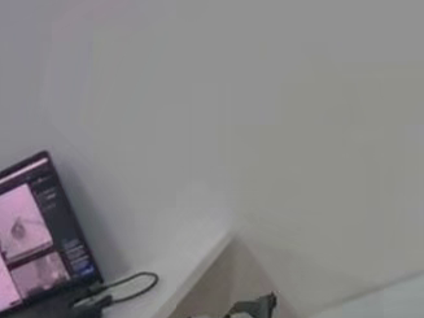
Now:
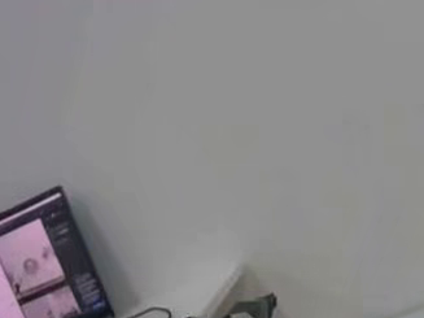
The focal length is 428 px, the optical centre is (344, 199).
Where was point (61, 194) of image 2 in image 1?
[47, 158]
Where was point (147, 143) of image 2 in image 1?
[134, 107]
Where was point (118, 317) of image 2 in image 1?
[106, 282]
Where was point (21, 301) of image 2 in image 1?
[10, 267]
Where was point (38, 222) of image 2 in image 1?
[25, 187]
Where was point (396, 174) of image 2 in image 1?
[386, 142]
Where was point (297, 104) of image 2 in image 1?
[287, 68]
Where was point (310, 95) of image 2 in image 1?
[300, 59]
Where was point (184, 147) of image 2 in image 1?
[172, 112]
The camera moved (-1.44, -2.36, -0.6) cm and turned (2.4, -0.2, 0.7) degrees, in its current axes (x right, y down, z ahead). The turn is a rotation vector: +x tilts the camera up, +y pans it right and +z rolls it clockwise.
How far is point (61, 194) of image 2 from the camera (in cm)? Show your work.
Match in image 1: (47, 158)
Lens distortion: small
Corrected for the turn = (47, 158) rotated by (-2.4, 0.2, -0.7) degrees = (50, 180)
Disparity in y = 180 − 194 = -14 px
Pixels from centre = 180 − 199 = -19 px
Depth = (focal length × move down − pixels from centre × move ahead) ÷ disparity = (428 × (-2.36) − (-19) × (-0.6)) ÷ (-14) = (-1010.08 − 11.4) ÷ (-14) = -1021.48 ÷ (-14) = 73.0 cm
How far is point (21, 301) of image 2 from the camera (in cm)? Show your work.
Match in image 1: (10, 267)
Lens distortion: too large to triangulate
Depth ≈ 77.4 cm
